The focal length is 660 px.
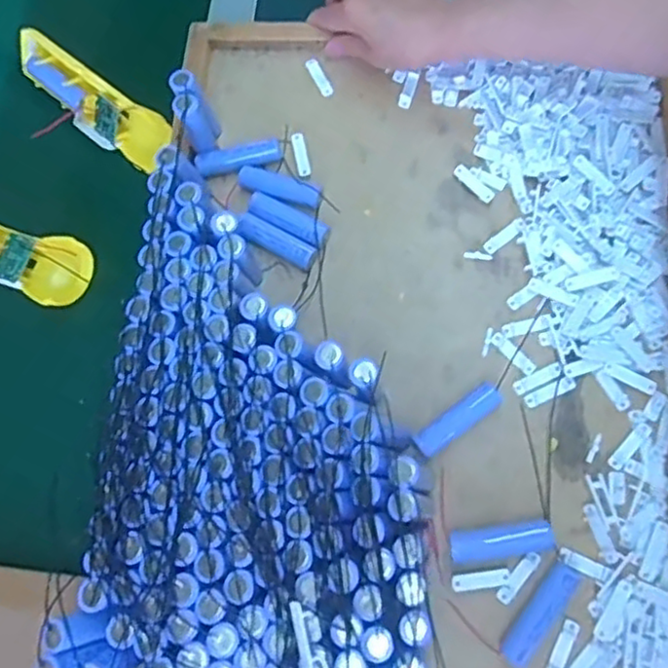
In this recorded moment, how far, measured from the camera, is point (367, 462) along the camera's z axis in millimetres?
408

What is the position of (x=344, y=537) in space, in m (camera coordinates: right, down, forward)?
(0.008, 0.114, 0.400)

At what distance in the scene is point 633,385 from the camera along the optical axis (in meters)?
0.44

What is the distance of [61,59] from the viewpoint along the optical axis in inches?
21.06

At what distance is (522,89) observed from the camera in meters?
0.48

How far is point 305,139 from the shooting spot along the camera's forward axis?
51.3 centimetres

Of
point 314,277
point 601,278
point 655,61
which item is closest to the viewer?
point 655,61

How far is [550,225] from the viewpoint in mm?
464

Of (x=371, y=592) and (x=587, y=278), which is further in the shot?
(x=587, y=278)

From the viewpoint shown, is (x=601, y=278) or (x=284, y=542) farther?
(x=601, y=278)

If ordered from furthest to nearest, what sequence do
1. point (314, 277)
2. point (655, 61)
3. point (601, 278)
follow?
point (314, 277) > point (601, 278) > point (655, 61)

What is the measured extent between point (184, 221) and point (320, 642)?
26.8 centimetres

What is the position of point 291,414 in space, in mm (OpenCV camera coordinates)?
(-24, 46, 418)

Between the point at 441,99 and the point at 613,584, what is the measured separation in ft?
1.20

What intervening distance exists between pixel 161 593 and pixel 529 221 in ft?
1.11

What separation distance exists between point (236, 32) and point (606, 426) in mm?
423

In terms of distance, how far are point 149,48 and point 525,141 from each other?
24.86 inches

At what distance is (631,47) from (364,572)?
0.36 m

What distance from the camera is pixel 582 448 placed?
0.45m

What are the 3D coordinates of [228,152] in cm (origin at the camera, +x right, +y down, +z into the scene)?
(-8.1, -14.4, 51.0)

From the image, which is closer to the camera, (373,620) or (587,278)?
(373,620)

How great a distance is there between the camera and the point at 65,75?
53.1cm

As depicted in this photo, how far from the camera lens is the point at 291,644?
0.39 metres
